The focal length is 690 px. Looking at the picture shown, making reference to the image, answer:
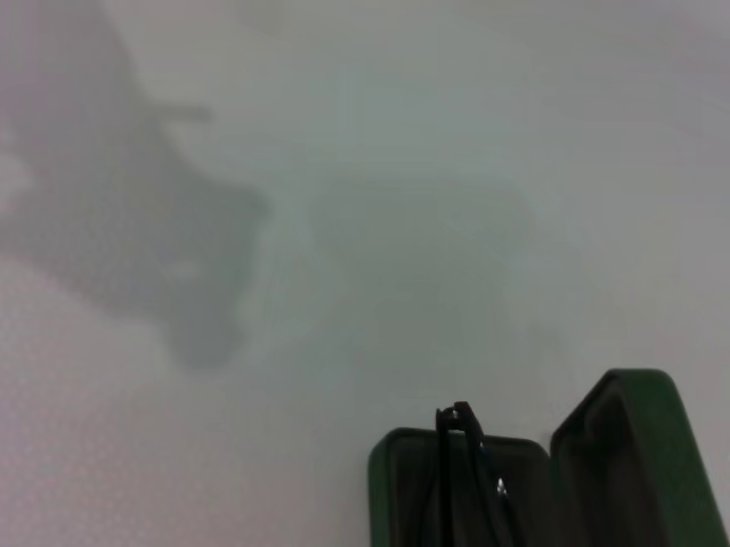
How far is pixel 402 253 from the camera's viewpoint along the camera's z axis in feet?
0.918

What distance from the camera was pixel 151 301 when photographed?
0.233 m

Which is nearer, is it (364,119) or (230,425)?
(230,425)

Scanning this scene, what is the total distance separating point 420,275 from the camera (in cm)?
27.8

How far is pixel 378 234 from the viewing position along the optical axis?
281 millimetres

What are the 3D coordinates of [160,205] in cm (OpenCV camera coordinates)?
(-7.7, -2.5, 25.2)

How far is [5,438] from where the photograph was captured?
199mm

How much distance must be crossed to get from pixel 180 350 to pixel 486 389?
112 mm

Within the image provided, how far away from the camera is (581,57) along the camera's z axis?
1.321 ft

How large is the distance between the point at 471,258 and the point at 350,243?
54 millimetres

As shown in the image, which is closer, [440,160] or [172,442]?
[172,442]

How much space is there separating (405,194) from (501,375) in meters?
0.087

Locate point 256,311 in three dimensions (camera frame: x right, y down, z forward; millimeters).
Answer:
(-41, 13, 244)

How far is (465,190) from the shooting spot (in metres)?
0.311

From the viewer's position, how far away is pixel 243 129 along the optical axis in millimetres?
283

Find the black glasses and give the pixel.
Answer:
[445, 483]

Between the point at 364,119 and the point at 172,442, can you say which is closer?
the point at 172,442

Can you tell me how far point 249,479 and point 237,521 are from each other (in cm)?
1.3
